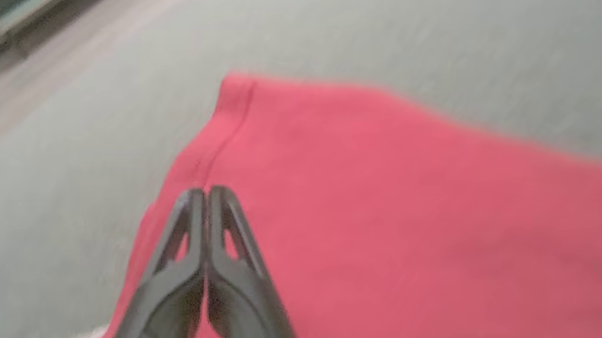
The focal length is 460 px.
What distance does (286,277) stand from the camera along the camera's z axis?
13.5 centimetres

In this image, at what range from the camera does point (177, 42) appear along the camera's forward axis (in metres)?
0.41

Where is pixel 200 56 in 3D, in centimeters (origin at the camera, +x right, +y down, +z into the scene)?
(-7.9, -9.0, 36.3)

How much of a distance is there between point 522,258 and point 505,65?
13.7 cm

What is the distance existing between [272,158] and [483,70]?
12.5cm

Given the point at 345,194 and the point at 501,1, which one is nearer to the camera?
the point at 345,194

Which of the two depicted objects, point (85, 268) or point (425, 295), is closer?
point (425, 295)

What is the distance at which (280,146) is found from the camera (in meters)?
0.16

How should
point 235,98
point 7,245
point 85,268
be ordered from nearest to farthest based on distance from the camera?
1. point 235,98
2. point 85,268
3. point 7,245

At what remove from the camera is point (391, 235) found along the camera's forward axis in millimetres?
133

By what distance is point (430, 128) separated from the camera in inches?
5.92

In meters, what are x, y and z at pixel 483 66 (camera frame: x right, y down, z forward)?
(0.083, -0.048, 0.236)

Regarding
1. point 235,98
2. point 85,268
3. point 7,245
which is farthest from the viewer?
point 7,245

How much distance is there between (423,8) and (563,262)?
21.6 centimetres

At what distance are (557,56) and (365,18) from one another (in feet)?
0.40

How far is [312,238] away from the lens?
0.14 meters

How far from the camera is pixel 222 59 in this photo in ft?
1.12

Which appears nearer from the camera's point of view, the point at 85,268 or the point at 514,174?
the point at 514,174

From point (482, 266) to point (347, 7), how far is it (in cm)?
25.7

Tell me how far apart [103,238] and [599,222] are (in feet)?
0.69

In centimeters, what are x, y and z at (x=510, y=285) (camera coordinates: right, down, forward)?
(4.7, 2.7, 11.7)

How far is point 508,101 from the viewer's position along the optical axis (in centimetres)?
21.4

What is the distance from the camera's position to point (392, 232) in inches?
5.24
